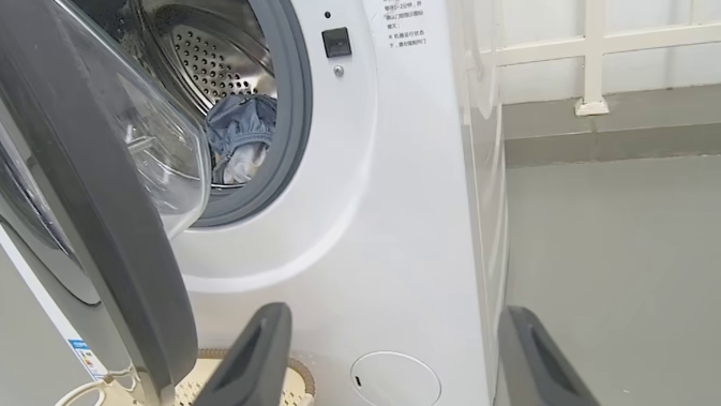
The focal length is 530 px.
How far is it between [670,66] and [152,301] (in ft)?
3.961

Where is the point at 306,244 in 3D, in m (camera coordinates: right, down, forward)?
(-0.053, 0.042, 0.530)

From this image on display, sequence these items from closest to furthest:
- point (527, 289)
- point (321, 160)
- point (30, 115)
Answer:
point (30, 115)
point (321, 160)
point (527, 289)

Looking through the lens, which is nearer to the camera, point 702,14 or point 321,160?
point 321,160

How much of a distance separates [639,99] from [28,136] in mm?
1221

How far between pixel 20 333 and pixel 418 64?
3.174 feet

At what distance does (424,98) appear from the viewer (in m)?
0.408

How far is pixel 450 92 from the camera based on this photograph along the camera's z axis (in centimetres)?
40.2

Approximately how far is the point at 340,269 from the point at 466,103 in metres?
0.200

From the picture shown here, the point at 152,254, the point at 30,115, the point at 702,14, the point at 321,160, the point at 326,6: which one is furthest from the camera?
the point at 702,14

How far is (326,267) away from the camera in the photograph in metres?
0.520

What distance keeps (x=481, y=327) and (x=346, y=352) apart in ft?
0.507

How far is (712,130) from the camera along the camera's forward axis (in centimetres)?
104.4

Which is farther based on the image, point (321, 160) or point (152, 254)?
point (321, 160)

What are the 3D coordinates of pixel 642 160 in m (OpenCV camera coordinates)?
(0.606, -0.092, 1.115)

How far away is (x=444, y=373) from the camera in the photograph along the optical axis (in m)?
0.547

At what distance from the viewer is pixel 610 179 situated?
3.479ft

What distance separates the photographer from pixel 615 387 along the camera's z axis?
592 mm

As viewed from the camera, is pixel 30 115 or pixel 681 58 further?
pixel 681 58

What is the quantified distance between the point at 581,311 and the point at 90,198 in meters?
0.673

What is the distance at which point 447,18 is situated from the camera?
380 millimetres

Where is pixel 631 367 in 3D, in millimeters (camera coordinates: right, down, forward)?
(330, 200, 617)

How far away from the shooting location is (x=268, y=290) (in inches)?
21.92
